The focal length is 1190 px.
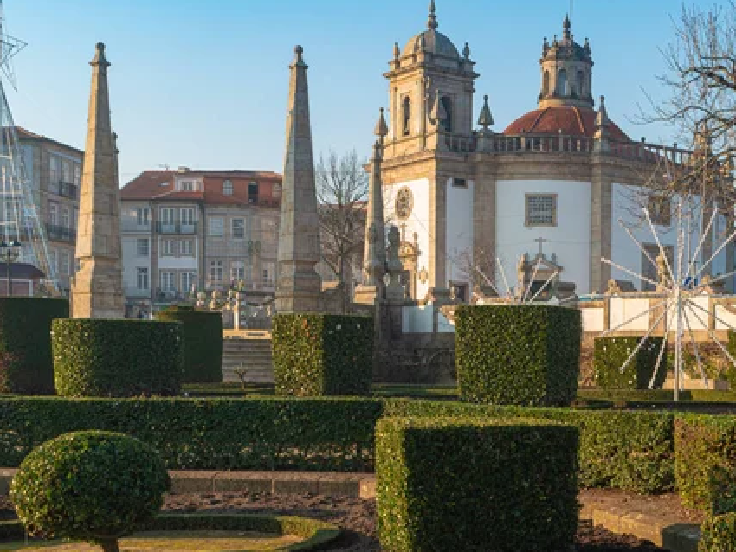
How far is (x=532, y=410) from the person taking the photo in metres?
11.5

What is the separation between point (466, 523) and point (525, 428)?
76 cm

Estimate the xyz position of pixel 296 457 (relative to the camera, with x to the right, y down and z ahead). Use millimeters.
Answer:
(-785, 2012, 13156)

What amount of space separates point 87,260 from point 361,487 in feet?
29.6

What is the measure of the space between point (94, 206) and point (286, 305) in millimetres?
3484

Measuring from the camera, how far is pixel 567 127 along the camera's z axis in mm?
57576

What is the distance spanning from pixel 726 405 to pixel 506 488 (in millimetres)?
9878

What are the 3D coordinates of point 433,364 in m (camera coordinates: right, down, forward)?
(1.77, 2.37, 31.94)

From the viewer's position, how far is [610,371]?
21662 millimetres

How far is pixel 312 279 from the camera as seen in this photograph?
19.0 metres

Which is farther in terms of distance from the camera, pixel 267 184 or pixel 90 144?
pixel 267 184

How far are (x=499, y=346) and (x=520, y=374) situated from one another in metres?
0.40

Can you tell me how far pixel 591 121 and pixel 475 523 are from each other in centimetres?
5364

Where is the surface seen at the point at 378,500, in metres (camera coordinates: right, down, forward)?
(0.07, 1.59, 8.41)

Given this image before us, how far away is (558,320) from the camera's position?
1390cm

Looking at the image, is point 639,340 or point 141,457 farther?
point 639,340

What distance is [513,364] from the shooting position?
13779 mm

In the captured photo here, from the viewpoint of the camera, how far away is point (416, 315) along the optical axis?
3260 centimetres

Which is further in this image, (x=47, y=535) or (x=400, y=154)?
(x=400, y=154)

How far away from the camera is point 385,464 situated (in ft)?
27.1

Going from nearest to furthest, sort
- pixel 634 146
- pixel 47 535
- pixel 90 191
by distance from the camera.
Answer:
pixel 47 535, pixel 90 191, pixel 634 146

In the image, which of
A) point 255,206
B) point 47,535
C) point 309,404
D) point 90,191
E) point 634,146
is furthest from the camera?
point 255,206

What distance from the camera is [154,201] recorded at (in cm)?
7274
